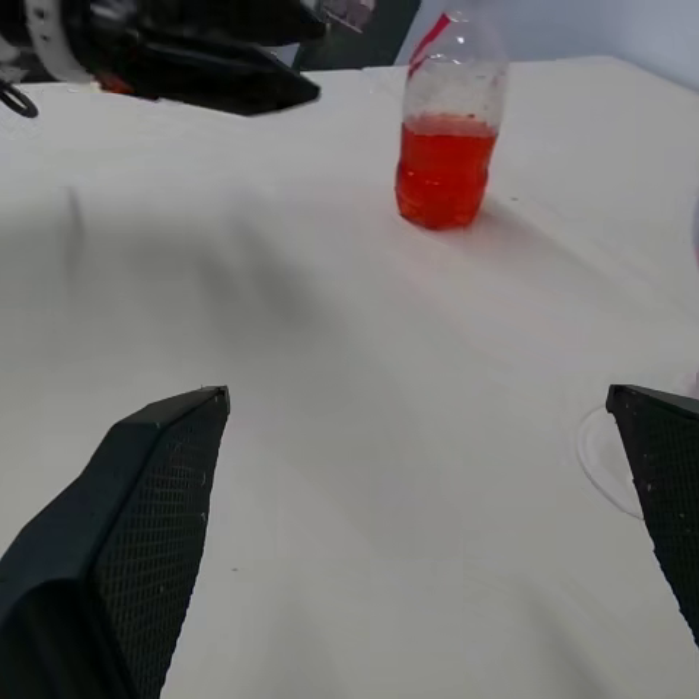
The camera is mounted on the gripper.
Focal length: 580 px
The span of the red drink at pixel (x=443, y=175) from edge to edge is 58 millimeters.
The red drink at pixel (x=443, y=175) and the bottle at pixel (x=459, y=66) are 63 millimeters apart.
